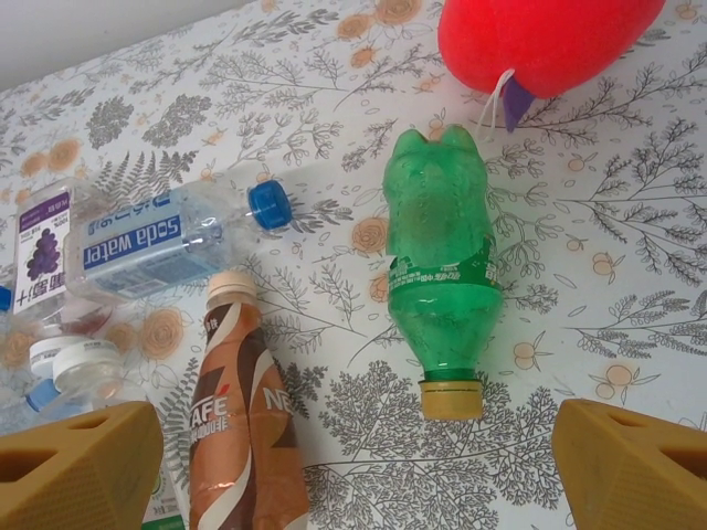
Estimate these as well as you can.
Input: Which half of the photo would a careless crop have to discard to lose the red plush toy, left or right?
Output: right
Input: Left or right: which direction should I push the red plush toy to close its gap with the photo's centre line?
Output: left
